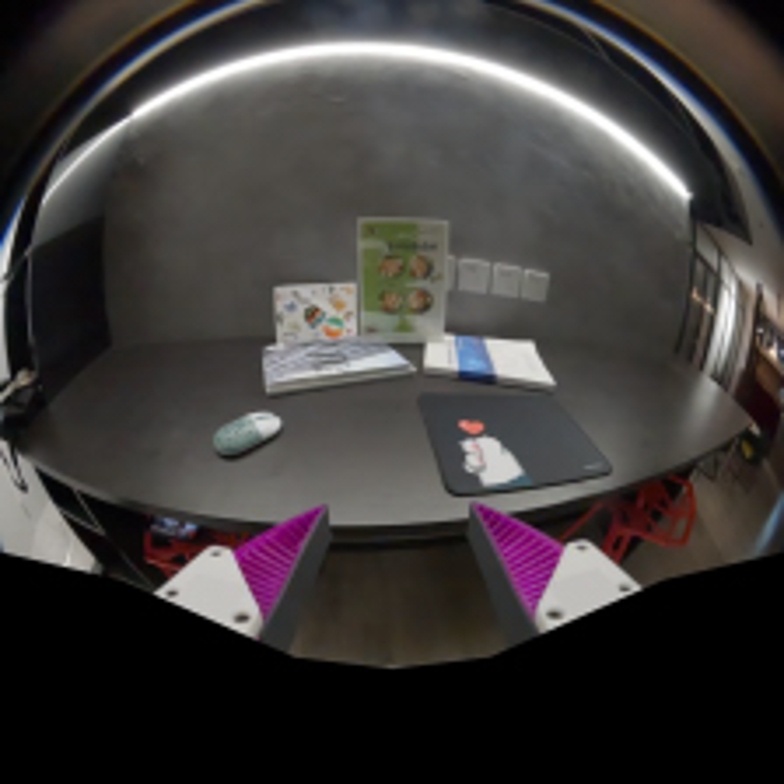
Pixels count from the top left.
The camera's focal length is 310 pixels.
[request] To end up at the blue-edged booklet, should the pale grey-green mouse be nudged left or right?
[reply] Right.
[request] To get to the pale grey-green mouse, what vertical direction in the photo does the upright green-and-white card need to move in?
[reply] Down.
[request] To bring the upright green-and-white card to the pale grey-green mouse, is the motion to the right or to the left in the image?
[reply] Left.
